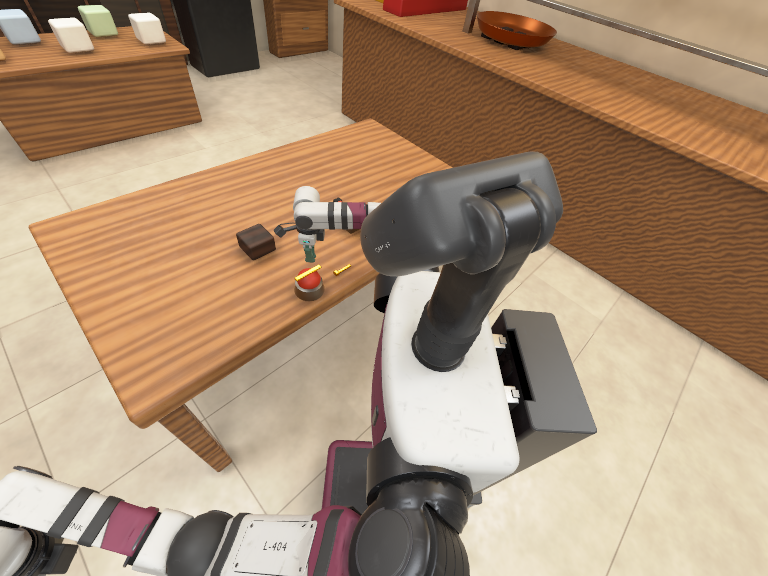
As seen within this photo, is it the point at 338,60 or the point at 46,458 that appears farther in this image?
the point at 338,60

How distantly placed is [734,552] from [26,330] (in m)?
3.58

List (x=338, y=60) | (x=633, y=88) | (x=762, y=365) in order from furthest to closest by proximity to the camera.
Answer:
(x=338, y=60) → (x=633, y=88) → (x=762, y=365)

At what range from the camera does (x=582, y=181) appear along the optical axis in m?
2.33

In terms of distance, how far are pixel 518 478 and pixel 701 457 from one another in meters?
1.04

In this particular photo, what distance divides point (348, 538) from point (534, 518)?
1563 mm

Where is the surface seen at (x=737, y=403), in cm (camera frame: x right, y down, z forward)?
(209.7, 68.5, 201.4)

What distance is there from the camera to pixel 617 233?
2.34 meters

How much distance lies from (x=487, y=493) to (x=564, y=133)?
2224mm

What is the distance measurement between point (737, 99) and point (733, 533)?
2.78m

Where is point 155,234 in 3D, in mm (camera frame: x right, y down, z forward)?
(-849, -199, 1262)

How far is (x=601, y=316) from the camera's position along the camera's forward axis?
232.3 centimetres

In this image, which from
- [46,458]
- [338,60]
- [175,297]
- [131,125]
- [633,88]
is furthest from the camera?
[338,60]

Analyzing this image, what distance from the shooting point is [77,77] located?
2506 mm

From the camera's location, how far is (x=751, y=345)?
209.9cm

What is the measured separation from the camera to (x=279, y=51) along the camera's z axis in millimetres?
4520

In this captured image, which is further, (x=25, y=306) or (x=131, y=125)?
(x=131, y=125)

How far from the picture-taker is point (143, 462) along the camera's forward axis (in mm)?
1465

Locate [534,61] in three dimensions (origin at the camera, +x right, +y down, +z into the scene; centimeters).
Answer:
(110.3, -166.0, 248.8)

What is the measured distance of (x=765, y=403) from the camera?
2.04m

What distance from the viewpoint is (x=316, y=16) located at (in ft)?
14.91

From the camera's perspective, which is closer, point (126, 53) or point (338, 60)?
point (126, 53)

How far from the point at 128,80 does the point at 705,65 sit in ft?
14.37
